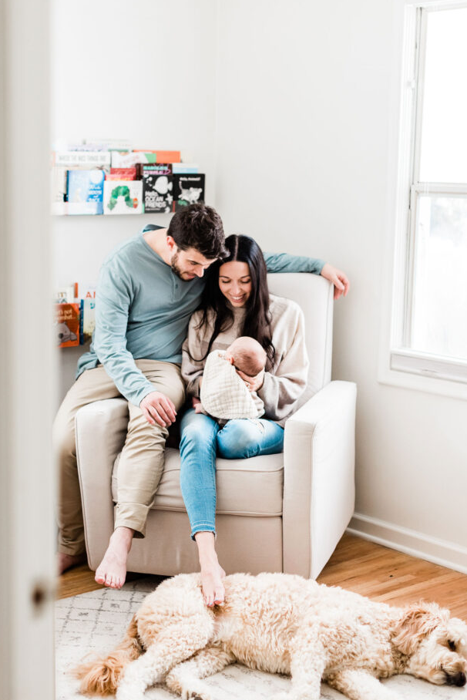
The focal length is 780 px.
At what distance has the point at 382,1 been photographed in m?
2.67

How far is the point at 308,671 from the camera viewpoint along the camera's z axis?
73.8 inches

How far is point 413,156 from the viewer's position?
2708mm

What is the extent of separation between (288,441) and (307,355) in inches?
20.4

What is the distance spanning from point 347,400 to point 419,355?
31 cm

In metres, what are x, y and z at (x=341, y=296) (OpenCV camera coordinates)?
(0.40, -0.20, 2.90)

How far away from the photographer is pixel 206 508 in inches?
88.0

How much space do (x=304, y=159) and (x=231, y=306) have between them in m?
0.72

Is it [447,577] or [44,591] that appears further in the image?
[447,577]

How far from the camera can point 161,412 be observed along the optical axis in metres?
2.37

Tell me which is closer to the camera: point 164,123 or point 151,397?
point 151,397

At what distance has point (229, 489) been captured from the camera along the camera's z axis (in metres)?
2.32

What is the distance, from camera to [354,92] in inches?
110

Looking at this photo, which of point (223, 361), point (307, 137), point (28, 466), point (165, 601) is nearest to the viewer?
point (28, 466)

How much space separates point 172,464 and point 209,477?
160 mm

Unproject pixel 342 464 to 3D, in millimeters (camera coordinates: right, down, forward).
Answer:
(363, 381, 2608)

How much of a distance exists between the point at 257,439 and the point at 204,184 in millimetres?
1345

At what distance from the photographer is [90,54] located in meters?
2.86

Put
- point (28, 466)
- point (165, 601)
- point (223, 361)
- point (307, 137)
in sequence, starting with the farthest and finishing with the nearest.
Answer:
point (307, 137)
point (223, 361)
point (165, 601)
point (28, 466)

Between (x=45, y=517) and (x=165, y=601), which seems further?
(x=165, y=601)

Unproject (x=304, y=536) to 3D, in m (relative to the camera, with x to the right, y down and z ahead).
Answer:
(0.21, 0.55, 2.30)

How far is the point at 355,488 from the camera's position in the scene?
2.95 m

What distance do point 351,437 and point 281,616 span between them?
879 millimetres
